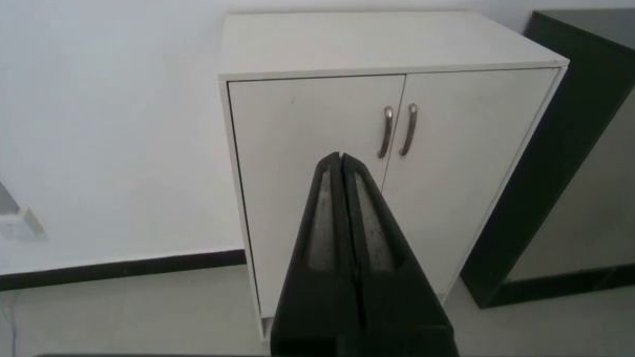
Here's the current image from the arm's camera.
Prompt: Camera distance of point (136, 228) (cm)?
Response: ~93 centimeters

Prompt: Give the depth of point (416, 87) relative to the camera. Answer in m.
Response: ~0.49 meters

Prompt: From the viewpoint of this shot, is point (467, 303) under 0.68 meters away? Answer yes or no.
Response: no

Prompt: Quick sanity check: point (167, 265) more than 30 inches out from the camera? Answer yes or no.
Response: yes

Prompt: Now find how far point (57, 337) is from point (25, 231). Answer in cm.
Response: ~31 centimeters

